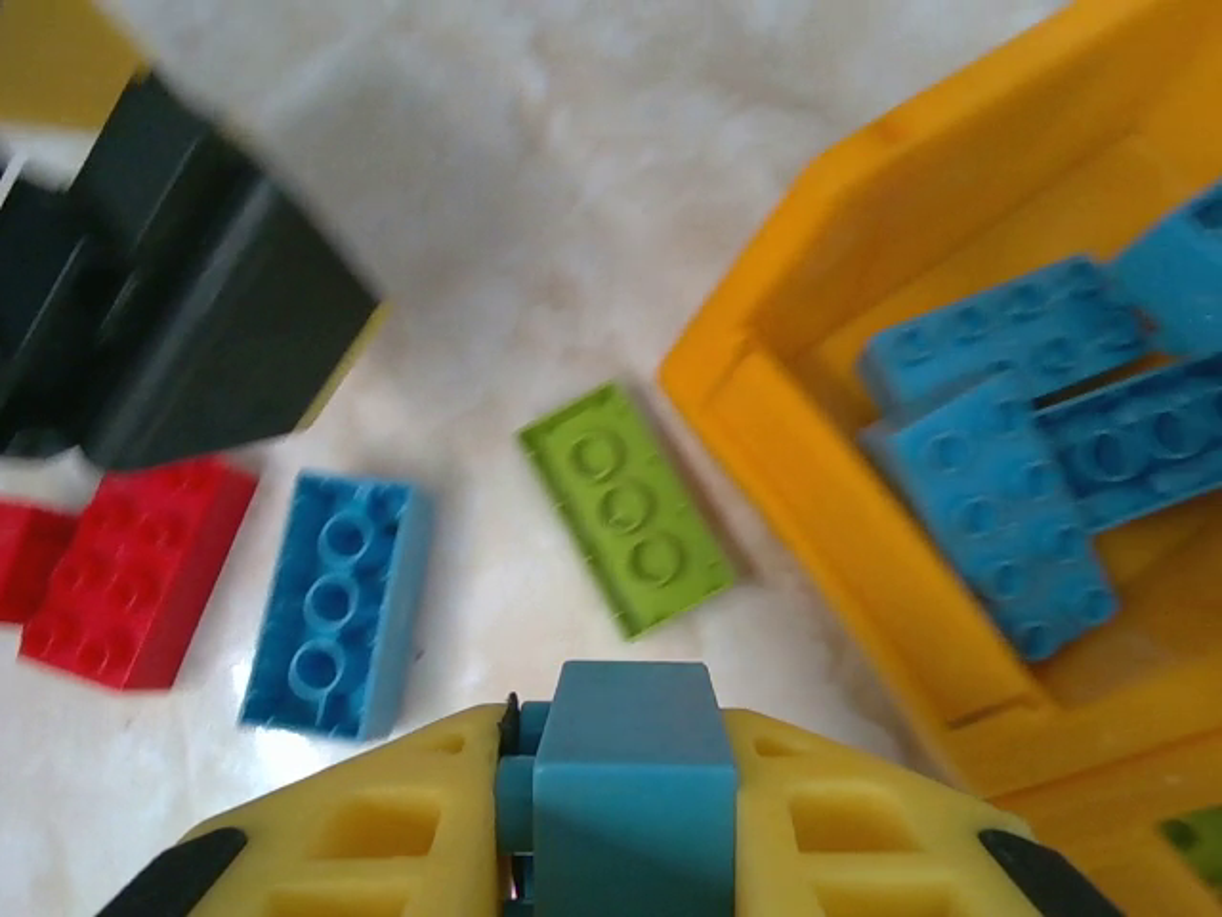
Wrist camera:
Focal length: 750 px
1. To grasp the lime brick located at (x=629, y=505), what opening width is needed, in cm? Just the number.
3.2
2. Does the loose blue brick located at (x=335, y=602) surpass 5cm in width? Reply YES or NO.
NO
3. How big is the loose blue brick located at (x=335, y=602) along its longest side, in cm? Just the number.
6.3
4. Find the distance between the lime brick located at (x=629, y=505) and the loose blue brick located at (x=335, y=602). [cm] Just the number.
7.9
5. Distance between the red brick located at (x=134, y=575) and the rigid orange bin located at (x=764, y=383) please
[cm] Just the number.
16.5
6. What distance is the rigid orange bin from the camera at, in cm? Just the number.
16.7
